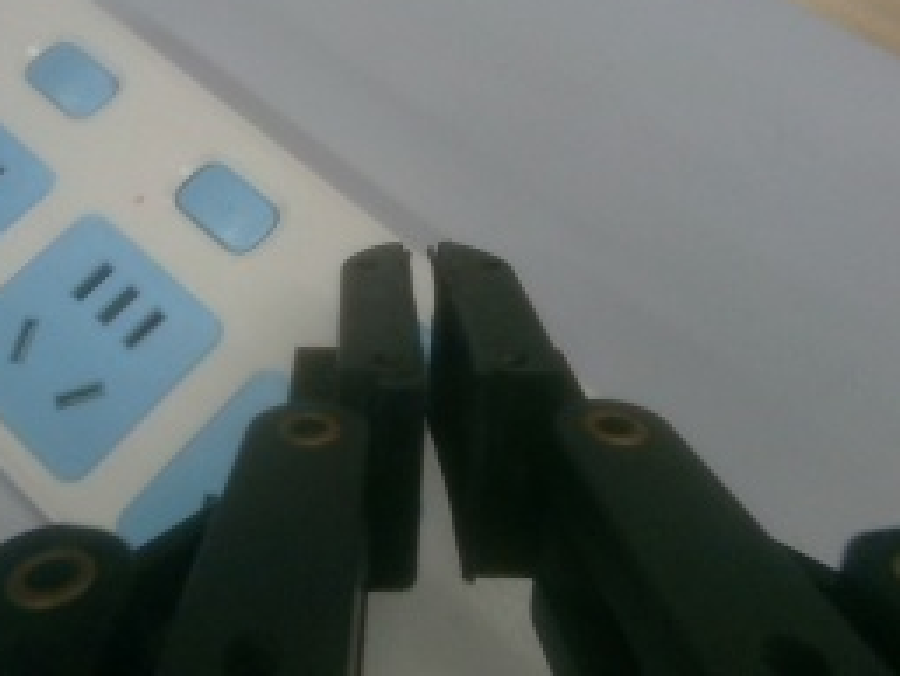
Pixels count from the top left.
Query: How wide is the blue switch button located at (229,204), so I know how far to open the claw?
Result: 0.4 inches
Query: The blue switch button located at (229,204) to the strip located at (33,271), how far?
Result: 1.4 inches
